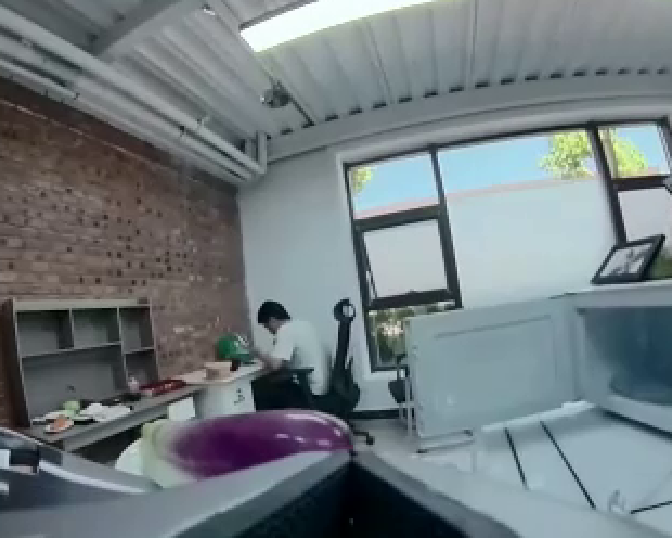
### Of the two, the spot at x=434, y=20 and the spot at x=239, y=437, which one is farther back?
spot at x=434, y=20

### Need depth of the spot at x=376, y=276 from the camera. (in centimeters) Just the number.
330

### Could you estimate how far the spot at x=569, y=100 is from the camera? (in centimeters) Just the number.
247

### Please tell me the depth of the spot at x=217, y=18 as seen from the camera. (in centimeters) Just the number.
174

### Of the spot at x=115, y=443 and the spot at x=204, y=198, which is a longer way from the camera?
spot at x=204, y=198

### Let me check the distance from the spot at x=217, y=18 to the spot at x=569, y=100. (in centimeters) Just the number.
299

